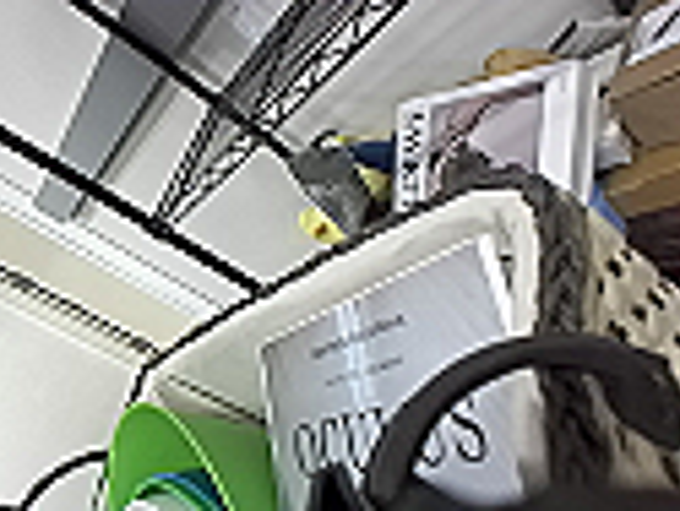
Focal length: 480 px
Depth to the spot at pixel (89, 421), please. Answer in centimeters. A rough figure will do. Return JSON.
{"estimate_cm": 267}
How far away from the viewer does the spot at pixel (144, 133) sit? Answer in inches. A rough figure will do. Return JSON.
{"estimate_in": 45}
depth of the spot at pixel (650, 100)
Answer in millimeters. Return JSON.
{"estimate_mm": 533}
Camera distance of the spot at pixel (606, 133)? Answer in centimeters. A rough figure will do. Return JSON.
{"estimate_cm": 58}
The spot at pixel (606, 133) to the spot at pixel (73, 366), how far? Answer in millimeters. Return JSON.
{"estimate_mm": 2894}
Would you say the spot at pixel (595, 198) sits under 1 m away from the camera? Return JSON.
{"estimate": true}
